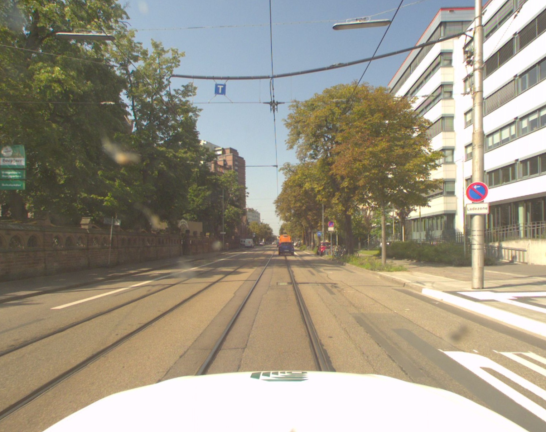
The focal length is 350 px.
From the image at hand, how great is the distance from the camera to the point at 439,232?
114 ft

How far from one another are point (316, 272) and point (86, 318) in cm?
1196

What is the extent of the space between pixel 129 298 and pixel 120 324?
3567 mm

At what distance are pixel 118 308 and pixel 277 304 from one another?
3.88 m

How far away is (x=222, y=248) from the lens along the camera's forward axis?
62.6 meters

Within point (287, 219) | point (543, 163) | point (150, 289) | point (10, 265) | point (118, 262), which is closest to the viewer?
point (150, 289)

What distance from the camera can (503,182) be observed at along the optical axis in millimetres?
27468

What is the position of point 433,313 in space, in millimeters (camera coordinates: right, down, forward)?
(3517, 2114, 7455)

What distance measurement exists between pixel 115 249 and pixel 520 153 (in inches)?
1142

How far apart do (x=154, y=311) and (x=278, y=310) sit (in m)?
2.83

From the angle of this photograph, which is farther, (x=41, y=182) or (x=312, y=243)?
(x=312, y=243)

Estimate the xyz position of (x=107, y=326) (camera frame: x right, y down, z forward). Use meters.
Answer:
(-3.09, 2.05, 6.38)

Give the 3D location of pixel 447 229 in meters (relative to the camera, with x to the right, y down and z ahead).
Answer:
(16.75, 1.34, 33.16)

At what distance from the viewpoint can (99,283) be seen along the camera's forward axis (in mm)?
14991

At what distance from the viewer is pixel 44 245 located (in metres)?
15.5

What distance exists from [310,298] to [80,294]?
24.6 ft

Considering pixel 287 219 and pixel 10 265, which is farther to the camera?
pixel 287 219

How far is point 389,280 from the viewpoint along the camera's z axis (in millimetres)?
14136

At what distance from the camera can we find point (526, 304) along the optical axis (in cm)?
759

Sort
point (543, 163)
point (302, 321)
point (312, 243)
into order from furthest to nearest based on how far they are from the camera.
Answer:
point (312, 243)
point (543, 163)
point (302, 321)

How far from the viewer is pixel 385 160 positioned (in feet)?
55.5

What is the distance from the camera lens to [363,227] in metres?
57.7

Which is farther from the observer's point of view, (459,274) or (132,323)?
(459,274)
